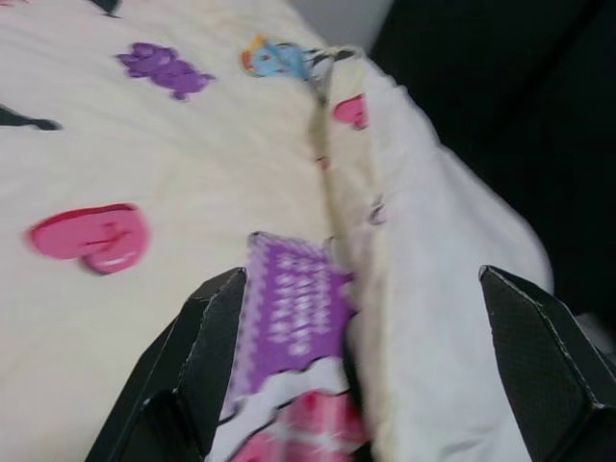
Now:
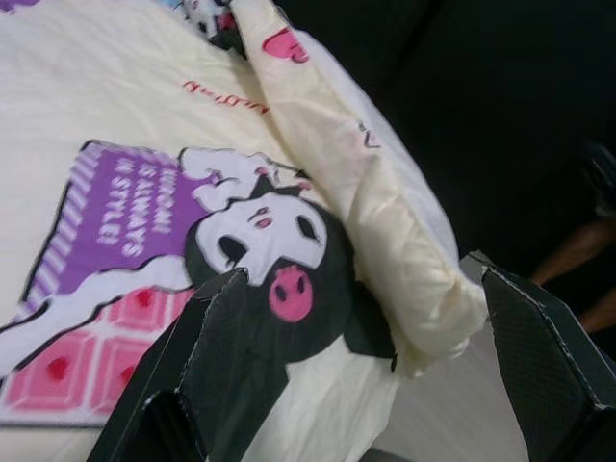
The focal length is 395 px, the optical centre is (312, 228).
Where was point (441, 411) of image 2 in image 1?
out of view
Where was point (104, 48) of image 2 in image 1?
[254, 129]
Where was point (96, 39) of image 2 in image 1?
[247, 120]
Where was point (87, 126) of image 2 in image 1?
[252, 217]
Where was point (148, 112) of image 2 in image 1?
[296, 196]
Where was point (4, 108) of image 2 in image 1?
[192, 202]
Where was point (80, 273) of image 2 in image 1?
[263, 375]
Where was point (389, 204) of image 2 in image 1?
hidden
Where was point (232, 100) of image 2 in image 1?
hidden
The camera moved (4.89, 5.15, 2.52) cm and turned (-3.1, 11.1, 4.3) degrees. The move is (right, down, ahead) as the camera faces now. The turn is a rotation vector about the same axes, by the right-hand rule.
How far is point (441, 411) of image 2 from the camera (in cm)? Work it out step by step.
Same point in image 1: out of view, so can't triangulate
Depth ≈ 88.1 cm
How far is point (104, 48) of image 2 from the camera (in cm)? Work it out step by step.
Same point in image 1: (254, 129)
Lens distortion: small
Without the rotation = (254, 129) rotated by (3.1, -11.1, -4.3) degrees = (162, 108)
Shift in y = 108 - 48 = 60 px
Pixels from centre = 108 - 228 = -120 px
Depth = (focal length · move down - pixels from centre · move ahead) / shift = (395 · 5.15 - (-120) · 2.52) / 60 = (2034.25 - (-302.4)) / 60 = 2336.65 / 60 = 38.9 cm
